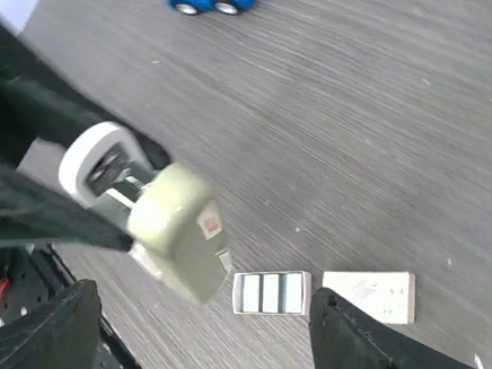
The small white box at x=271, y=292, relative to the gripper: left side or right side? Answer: right
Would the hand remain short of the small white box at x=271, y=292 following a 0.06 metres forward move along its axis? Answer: Yes
